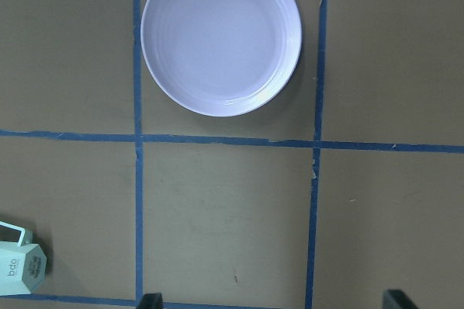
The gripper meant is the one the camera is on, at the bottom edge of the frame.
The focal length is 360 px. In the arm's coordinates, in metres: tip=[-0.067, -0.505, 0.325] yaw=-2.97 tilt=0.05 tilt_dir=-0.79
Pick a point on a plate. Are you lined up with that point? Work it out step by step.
Plate: at (220, 43)
Where the gripper would land: (261, 195)
Error right in the image ≈ -0.050 m
Error up in the image ≈ 0.204 m
Image right, in the arm's axes = (cos(yaw), sin(yaw)) = (cos(-2.97), sin(-2.97)) = (-0.985, -0.171)
Image up, in the arm's axes = (-sin(yaw), cos(yaw)) = (0.171, -0.985)
Move = error right × image right + error up × image up = -0.050 × (-0.985, -0.171) + 0.204 × (0.171, -0.985) = (0.084, -0.192) m
Target = tip + move = (-0.067, -0.505) + (0.084, -0.192) = (0.017, -0.697) m
Length of the move = √(0.084² + (-0.192)²) = 0.210 m
Lined up (within 0.02 m)? 0.210 ≥ 0.02, so no
